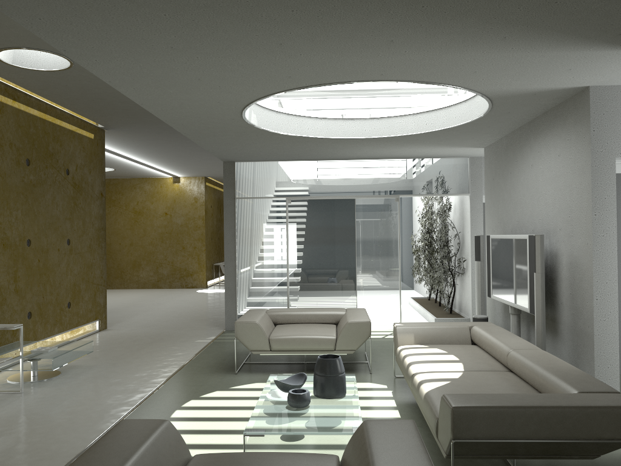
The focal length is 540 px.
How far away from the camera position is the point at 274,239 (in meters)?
8.57

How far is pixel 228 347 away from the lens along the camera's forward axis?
7267 mm

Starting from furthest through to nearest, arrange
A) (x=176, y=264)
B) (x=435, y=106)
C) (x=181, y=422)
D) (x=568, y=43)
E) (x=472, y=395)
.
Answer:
(x=176, y=264) → (x=435, y=106) → (x=181, y=422) → (x=568, y=43) → (x=472, y=395)

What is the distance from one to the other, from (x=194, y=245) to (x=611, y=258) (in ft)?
42.1

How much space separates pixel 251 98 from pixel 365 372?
10.2 ft

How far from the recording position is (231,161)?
8.57m

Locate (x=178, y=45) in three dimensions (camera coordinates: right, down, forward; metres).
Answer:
(-0.84, -1.19, 3.41)

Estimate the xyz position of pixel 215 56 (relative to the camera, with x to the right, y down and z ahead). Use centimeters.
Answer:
(-64, -119, 361)

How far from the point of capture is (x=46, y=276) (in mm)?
7068

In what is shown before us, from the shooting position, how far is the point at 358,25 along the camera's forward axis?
313 cm

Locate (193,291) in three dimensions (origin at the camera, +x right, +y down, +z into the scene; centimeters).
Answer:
(-325, 163, 1496)

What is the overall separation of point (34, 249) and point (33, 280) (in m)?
0.39

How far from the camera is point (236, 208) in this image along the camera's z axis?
8606mm

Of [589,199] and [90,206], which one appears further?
[90,206]

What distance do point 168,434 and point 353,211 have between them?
6.19 metres

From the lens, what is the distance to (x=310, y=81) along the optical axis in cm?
422

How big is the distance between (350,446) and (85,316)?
262 inches

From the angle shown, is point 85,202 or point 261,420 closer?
point 261,420

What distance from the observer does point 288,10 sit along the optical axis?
2.90 m

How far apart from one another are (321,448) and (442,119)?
3.98 metres

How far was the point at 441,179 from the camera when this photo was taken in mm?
8463

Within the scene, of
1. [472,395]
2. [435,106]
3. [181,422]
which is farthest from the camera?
[435,106]

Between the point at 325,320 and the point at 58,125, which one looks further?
the point at 58,125
